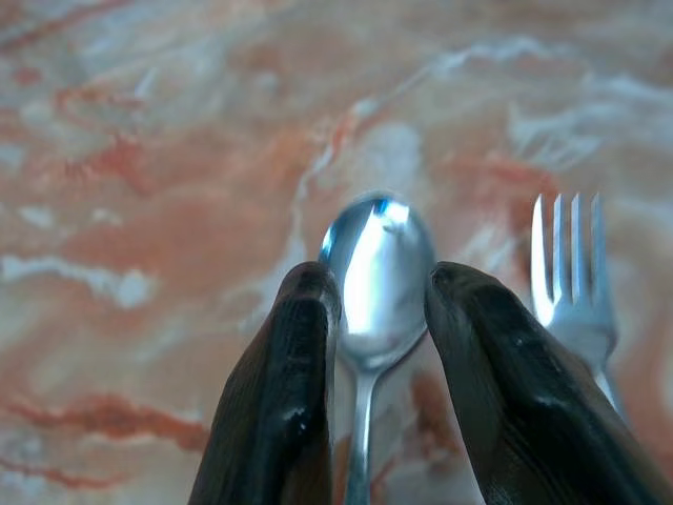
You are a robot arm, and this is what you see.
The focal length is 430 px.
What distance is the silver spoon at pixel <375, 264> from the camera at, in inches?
5.8
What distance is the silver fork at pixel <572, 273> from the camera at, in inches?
5.5
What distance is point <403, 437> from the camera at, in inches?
4.7
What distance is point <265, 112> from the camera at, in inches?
8.6
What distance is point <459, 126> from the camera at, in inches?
7.6
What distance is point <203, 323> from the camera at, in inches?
5.8
